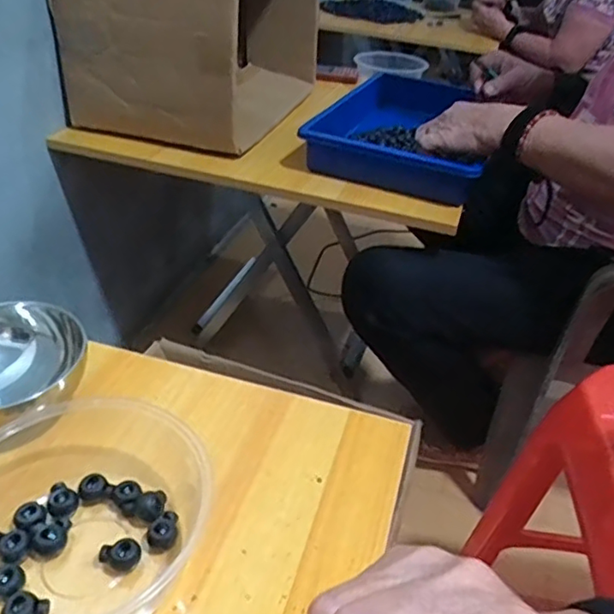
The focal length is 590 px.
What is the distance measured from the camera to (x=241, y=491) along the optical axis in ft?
1.297

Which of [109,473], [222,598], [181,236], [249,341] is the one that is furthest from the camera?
[181,236]

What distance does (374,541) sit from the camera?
1.233 feet

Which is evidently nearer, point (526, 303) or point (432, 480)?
point (526, 303)

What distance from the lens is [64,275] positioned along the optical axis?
96.8 centimetres

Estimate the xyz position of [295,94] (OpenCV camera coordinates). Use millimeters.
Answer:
(-20, -393, 1083)

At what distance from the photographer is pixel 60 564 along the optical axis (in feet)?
1.150

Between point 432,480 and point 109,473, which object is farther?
point 432,480

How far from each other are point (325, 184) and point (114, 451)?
467 mm

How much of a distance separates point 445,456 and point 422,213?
1.600ft

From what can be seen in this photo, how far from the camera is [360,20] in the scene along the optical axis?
1839 mm

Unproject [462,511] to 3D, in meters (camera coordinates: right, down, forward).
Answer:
(0.256, 0.335, 0.981)

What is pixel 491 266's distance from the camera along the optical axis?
0.766m

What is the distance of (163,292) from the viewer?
1460mm

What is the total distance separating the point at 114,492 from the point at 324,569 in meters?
0.138

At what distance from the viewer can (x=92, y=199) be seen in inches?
48.27

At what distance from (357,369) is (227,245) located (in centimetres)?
56.3

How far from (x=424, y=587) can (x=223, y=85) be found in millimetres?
703

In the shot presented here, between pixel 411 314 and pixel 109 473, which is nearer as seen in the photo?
pixel 109 473

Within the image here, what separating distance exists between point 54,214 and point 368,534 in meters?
0.739

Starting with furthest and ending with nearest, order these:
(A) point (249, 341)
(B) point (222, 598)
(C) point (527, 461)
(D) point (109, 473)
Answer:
(A) point (249, 341) > (C) point (527, 461) > (D) point (109, 473) > (B) point (222, 598)

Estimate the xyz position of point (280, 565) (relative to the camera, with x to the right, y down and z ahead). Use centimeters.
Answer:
(-1.5, 15.3, 35.8)

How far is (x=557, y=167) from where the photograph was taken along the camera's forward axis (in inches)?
25.66
